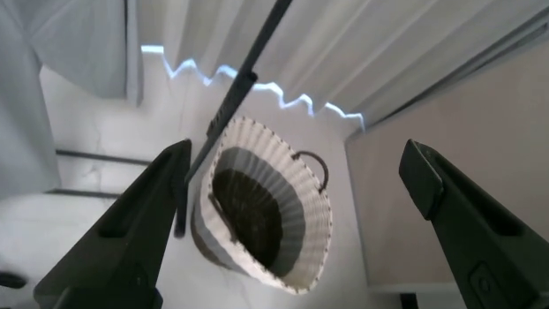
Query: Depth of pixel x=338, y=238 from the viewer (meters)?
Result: about 1.41 metres
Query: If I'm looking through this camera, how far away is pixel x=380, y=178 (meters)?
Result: about 1.44 metres
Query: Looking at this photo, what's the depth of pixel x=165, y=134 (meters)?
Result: about 1.22 metres
